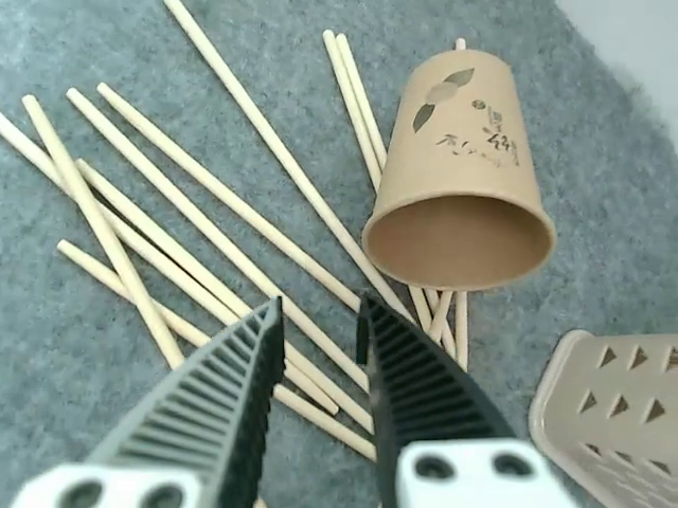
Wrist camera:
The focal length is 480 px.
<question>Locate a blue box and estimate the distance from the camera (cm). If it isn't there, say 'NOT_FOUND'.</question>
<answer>NOT_FOUND</answer>
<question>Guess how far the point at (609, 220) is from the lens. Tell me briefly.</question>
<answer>Depth: 29.7 centimetres.</answer>
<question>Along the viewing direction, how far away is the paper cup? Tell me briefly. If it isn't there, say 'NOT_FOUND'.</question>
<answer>Roughly 16.3 centimetres.</answer>
